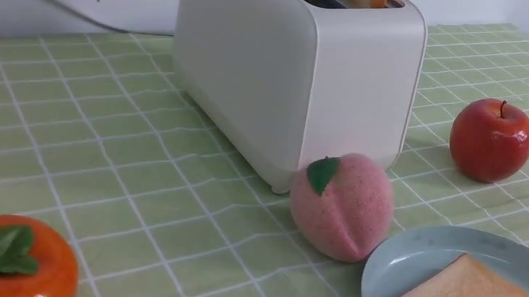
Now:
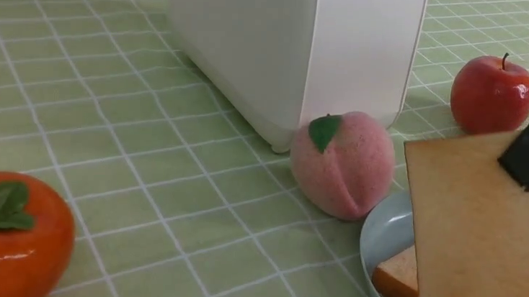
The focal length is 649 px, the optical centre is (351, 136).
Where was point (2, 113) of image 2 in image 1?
[7, 154]
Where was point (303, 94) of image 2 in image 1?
[302, 136]
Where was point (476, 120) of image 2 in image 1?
[475, 164]
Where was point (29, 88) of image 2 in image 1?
[34, 130]
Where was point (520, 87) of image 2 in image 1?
[518, 133]
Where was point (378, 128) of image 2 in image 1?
[377, 169]
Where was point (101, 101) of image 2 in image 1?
[105, 143]
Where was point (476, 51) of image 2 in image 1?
[475, 91]
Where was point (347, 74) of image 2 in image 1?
[347, 117]
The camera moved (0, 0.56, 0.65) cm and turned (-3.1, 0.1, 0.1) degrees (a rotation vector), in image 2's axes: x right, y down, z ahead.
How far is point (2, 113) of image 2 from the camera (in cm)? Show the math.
Same point in image 1: (7, 154)
Lens distortion: small
With the camera's turn undone = (7, 154) rotated by (3.1, -0.1, -0.1) degrees = (6, 119)
Shift in y = 119 - 113 = 6 px, too small to triangulate
Estimated depth: about 50.5 cm
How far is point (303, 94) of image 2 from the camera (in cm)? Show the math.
Same point in image 1: (302, 136)
Lens distortion: small
With the camera's turn undone = (302, 136) rotated by (3.1, -0.1, -0.1) degrees = (301, 101)
Shift in y = 101 - 94 = 7 px, too small to triangulate
Estimated depth: about 48.6 cm
